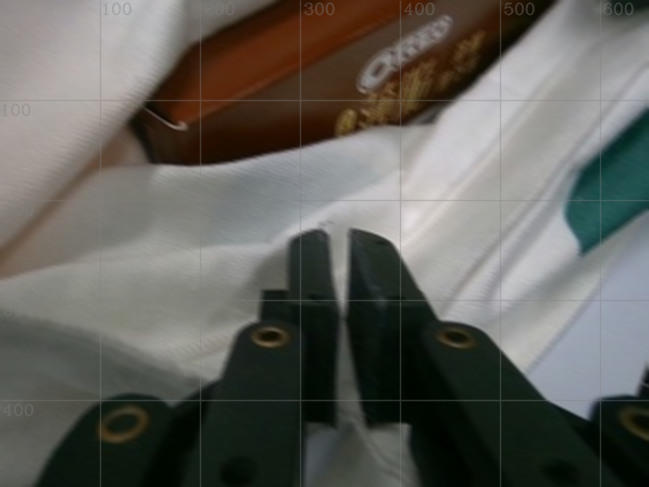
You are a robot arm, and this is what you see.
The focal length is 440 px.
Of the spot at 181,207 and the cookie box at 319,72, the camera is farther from the cookie box at 319,72.
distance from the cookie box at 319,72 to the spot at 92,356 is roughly 0.094 m
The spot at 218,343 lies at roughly 0.094 m from the camera.
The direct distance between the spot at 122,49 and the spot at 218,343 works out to 0.078 m.
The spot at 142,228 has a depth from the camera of 0.110 m.
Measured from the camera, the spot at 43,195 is 0.100 m away.
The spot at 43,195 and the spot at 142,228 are 0.024 m apart.
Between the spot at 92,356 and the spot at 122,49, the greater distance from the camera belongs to the spot at 122,49.
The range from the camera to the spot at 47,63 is 0.103 m.
